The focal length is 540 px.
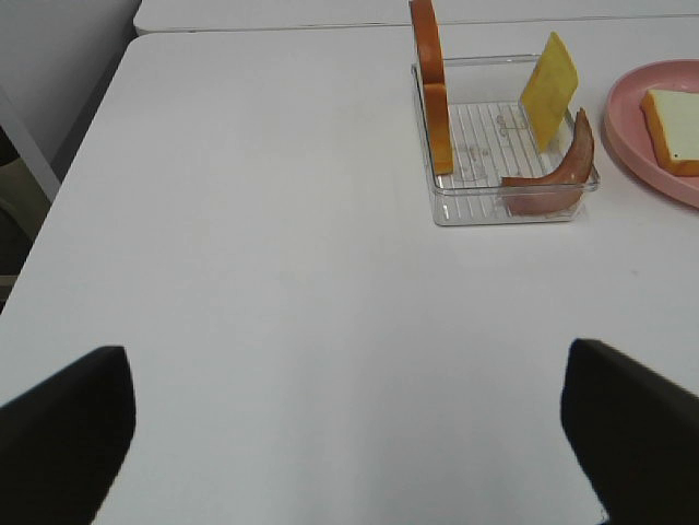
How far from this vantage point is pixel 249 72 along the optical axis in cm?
63.4

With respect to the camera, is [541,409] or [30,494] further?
[541,409]

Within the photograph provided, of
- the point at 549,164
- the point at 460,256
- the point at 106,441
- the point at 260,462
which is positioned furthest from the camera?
the point at 549,164

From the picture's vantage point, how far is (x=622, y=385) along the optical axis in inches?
3.89

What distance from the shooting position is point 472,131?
0.554 metres

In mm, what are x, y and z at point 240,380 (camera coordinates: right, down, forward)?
(-76, 101, 384)

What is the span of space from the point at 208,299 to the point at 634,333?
32.4 cm

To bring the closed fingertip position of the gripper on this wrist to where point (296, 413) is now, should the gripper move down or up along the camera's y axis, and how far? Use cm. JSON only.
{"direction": "down", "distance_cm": 8.7}

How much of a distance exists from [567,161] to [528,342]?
0.571 ft

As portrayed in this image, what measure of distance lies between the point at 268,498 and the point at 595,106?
49.4cm

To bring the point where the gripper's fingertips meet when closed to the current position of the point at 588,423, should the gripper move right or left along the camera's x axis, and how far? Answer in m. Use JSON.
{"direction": "right", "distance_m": 0.049}

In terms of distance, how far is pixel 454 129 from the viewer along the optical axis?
0.558 meters

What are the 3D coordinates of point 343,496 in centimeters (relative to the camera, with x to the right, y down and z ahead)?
(-0.2, 15.7, 33.2)

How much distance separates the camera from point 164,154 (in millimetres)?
545

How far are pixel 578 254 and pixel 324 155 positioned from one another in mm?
250

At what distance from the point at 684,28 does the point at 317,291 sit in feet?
1.907

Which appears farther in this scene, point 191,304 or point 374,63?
point 374,63

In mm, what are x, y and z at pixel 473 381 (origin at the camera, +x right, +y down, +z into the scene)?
(88, 100, 378)

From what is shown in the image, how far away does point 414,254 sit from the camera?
454 mm

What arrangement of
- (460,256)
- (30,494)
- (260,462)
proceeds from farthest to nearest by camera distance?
1. (460,256)
2. (260,462)
3. (30,494)

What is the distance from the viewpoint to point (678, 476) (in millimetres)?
84

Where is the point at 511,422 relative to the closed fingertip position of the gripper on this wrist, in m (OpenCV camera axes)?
(0.109, 0.090, 0.238)

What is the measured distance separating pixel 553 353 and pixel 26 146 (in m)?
0.552

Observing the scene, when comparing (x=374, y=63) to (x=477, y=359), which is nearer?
(x=477, y=359)

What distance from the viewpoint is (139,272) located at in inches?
17.68

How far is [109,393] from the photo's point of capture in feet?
0.358

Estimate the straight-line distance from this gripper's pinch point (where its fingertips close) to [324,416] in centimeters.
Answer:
26.0
